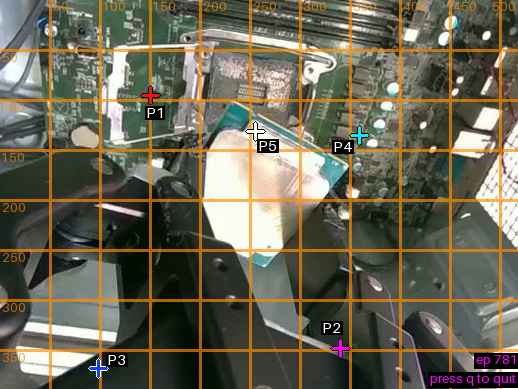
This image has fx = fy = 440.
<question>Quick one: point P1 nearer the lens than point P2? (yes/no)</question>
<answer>No</answer>
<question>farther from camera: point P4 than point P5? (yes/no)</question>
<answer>Yes</answer>
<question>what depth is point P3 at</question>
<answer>60 mm</answer>
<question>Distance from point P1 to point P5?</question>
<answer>188 mm</answer>
